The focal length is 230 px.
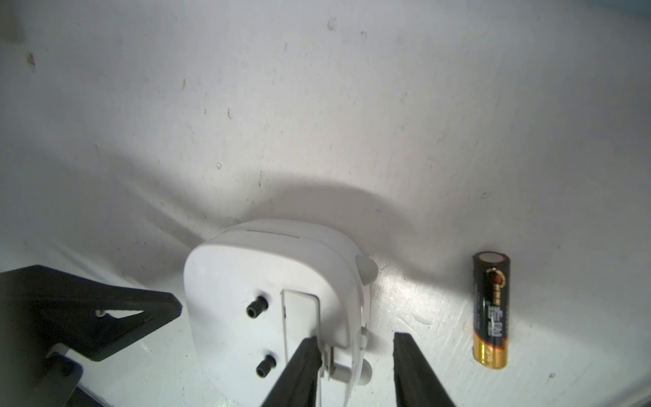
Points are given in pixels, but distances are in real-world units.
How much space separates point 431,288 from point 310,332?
6.4cm

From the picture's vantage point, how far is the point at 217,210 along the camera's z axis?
14.6 cm

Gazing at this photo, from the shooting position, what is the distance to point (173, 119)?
140mm

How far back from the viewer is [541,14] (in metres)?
0.08

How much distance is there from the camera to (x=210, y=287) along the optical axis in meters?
0.11

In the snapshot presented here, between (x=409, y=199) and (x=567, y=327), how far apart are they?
8.8 cm

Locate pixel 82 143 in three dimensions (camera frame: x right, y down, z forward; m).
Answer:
(-0.194, -0.048, 0.169)

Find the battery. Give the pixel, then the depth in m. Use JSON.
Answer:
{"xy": [491, 310], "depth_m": 0.100}

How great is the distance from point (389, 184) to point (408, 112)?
31 mm

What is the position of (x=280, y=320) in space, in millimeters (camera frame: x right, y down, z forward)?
(-27, 45, 101)

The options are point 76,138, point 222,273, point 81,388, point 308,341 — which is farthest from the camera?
point 81,388

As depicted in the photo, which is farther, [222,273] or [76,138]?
[76,138]

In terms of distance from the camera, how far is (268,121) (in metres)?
0.12

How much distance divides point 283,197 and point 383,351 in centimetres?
10.2

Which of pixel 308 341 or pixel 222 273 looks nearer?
pixel 308 341

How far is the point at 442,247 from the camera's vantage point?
0.11 metres

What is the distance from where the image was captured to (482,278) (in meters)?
0.10

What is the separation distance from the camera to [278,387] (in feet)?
0.21
